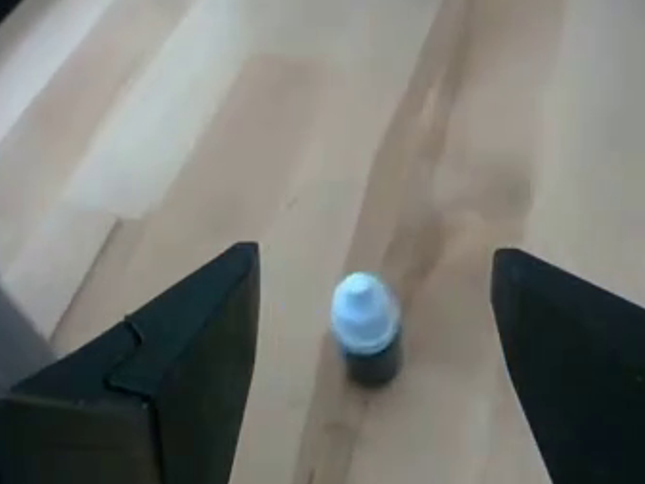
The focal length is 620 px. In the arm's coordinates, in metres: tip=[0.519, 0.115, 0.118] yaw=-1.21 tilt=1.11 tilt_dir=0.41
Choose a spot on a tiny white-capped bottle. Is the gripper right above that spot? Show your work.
Tiny white-capped bottle: at (366, 330)
Going straight down, the gripper lands at: (392, 453)
Error right in the image ~ -0.005 m
Error up in the image ~ 0.018 m
Image right, in the arm's axes = (cos(yaw), sin(yaw)) = (cos(-1.21), sin(-1.21)) = (0.353, -0.936)
Image up, in the arm's axes = (-sin(yaw), cos(yaw)) = (0.936, 0.353)
Move = error right * image right + error up * image up = -0.005 * (0.353, -0.936) + 0.018 * (0.936, 0.353) = (0.015, 0.011) m
Target = tip + move = (0.519, 0.115) + (0.015, 0.011) = (0.534, 0.126) m
Distance to move = sqrt(0.015**2 + 0.011**2) = 0.019 m
Lined up (within 0.02 m)? 0.019 < 0.02, so yes
